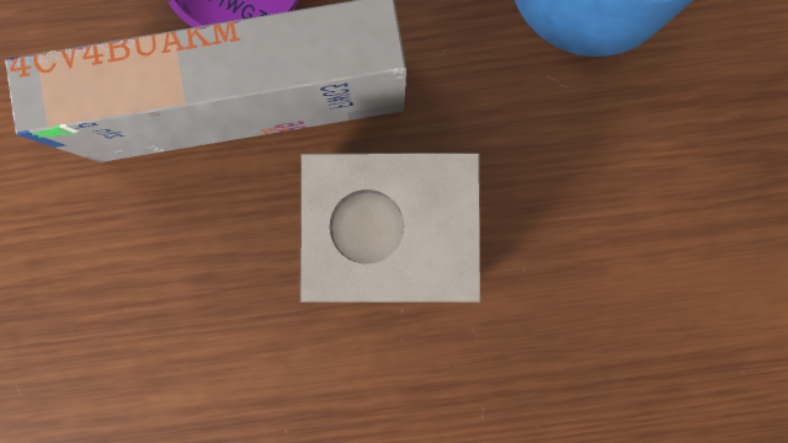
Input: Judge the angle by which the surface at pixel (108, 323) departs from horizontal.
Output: About 0 degrees
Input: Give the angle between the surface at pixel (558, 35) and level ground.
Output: About 90 degrees
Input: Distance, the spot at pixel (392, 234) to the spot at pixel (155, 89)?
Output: About 4.4 inches
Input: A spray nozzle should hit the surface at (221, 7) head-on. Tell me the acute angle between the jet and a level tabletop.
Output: About 90 degrees
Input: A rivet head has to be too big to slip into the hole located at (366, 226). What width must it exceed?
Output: About 1.2 inches
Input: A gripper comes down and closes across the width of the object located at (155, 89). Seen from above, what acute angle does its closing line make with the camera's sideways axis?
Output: About 82 degrees
